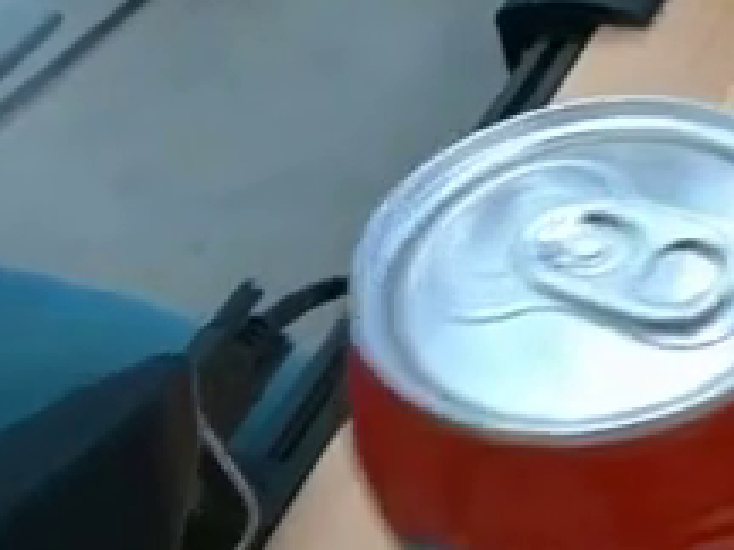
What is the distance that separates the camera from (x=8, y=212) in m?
2.021

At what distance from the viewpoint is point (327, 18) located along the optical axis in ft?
7.386

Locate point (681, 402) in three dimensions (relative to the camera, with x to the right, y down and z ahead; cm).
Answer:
(3.0, 1.2, 10.2)

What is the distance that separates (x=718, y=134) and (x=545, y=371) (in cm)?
4.0

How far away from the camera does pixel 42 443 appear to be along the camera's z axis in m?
0.087

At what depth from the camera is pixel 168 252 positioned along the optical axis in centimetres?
179.0

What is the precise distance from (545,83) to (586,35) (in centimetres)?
3.1

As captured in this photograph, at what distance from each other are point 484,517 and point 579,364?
0.057ft

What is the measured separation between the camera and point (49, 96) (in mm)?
2334

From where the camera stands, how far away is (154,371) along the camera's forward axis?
104 millimetres

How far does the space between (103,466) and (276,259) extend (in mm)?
1606

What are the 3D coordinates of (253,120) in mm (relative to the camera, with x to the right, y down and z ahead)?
(-199, -284, 2033)

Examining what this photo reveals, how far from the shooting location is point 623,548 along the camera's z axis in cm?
10.5

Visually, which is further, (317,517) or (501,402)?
(317,517)

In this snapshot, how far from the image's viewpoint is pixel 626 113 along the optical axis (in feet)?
0.436

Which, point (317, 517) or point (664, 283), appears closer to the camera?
point (664, 283)

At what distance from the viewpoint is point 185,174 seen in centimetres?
195.6

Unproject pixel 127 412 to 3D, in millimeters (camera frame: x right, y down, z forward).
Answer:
(-19, 11, 94)

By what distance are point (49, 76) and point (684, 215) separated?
7.972 ft
